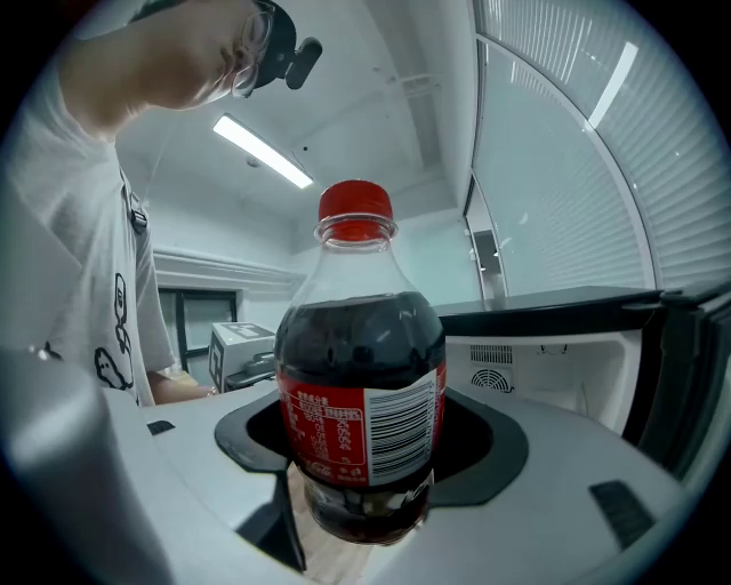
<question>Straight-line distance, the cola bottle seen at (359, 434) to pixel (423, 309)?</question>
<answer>Around 6.0 cm, point to point.</answer>
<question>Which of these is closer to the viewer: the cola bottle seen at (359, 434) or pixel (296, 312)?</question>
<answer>The cola bottle seen at (359, 434) is closest.</answer>
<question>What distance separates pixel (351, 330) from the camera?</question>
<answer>6.4 cm, roughly.</answer>
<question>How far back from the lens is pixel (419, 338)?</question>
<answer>6.9 cm, roughly.</answer>
